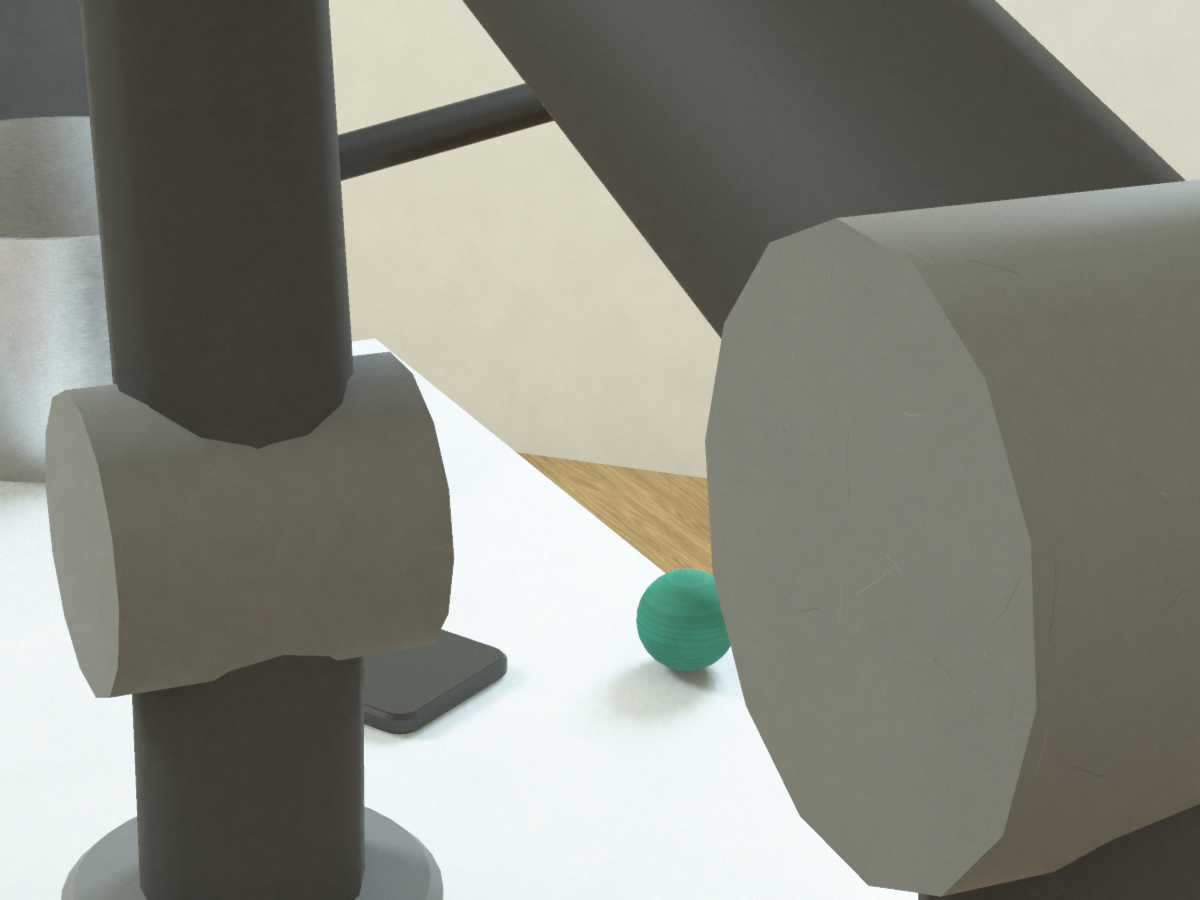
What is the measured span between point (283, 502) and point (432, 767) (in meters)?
0.248

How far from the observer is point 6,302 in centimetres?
115.3

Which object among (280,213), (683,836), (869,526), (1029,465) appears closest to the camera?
(1029,465)

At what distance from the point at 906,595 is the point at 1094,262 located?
0.048 m

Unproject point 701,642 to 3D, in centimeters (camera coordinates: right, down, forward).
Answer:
(3.9, 7.4, 101.6)

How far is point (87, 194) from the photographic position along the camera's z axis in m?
1.337

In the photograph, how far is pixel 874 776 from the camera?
35.1cm

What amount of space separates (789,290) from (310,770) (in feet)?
1.478

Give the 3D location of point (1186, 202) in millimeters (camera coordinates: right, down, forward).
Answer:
(78, -33, 352)

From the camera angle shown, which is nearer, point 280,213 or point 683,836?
point 280,213

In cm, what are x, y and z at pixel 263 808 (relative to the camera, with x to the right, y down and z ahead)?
(-9.8, 10.5, 77.5)

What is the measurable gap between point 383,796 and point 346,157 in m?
0.430

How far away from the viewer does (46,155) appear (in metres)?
1.327

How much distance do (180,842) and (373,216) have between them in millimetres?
2765

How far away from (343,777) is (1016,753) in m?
0.494

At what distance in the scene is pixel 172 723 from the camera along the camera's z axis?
2.523ft

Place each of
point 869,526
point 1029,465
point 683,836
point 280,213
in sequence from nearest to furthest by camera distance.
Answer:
1. point 1029,465
2. point 869,526
3. point 280,213
4. point 683,836

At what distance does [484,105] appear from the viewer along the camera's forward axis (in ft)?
4.262

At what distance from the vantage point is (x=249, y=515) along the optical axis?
73.0 centimetres

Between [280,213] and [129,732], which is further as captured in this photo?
[129,732]

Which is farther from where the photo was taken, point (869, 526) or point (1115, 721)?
point (869, 526)

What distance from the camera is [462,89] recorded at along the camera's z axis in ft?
11.187

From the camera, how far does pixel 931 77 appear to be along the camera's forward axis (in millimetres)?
389
